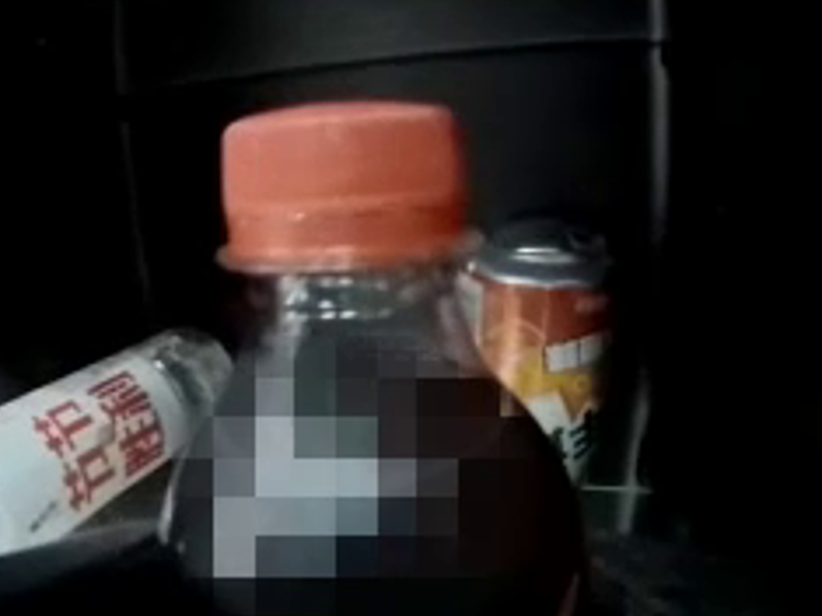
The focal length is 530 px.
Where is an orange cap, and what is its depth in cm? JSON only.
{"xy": [348, 187], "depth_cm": 6.1}
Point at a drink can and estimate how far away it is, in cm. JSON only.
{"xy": [547, 320], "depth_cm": 20.7}
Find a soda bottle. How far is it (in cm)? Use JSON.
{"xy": [369, 547], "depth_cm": 6.1}
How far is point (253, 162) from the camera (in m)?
0.07
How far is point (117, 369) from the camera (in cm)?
26.3
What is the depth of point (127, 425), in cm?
24.3
